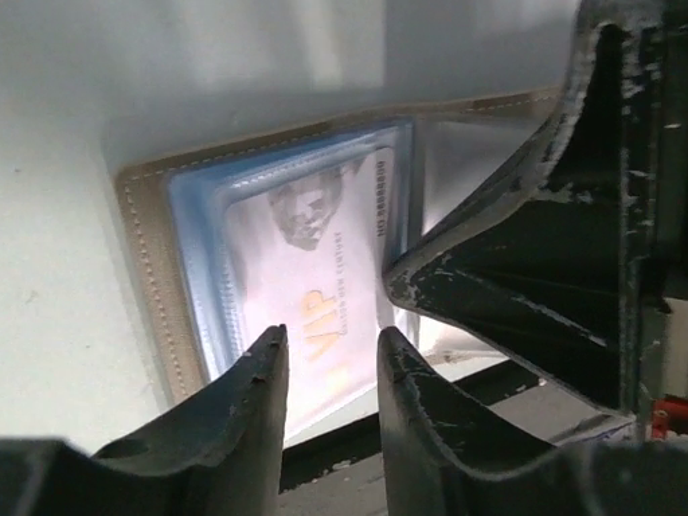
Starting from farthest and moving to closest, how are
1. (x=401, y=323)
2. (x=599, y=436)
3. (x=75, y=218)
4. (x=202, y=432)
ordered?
(x=599, y=436) > (x=401, y=323) > (x=75, y=218) > (x=202, y=432)

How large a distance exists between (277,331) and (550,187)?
7.3 centimetres

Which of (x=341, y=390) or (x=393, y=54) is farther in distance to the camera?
(x=341, y=390)

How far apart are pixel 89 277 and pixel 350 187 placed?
75mm

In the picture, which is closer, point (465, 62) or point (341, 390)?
point (465, 62)

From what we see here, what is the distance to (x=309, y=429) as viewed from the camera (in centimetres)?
21.6

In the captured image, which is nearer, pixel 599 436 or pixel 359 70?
pixel 359 70

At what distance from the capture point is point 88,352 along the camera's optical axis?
0.529ft

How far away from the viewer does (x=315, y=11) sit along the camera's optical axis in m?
0.146

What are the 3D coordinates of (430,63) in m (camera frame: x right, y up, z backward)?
(0.025, 0.056, -0.168)

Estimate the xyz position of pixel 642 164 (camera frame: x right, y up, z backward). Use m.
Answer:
(0.049, 0.015, -0.095)

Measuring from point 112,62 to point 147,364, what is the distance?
0.284 feet

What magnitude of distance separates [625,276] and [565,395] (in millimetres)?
190

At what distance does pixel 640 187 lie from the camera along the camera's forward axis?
9.8 cm

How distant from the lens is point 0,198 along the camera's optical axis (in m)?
0.134

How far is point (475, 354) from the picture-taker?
0.238m

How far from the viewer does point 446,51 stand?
0.551 feet

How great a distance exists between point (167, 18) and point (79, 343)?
3.51 inches

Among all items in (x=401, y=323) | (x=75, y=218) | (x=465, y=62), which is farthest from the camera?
(x=401, y=323)

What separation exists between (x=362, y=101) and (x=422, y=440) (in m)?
0.109

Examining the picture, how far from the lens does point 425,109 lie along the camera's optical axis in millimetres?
171

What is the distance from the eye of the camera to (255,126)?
6.03 inches

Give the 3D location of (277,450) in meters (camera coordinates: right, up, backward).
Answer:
(-0.013, -0.038, -0.114)
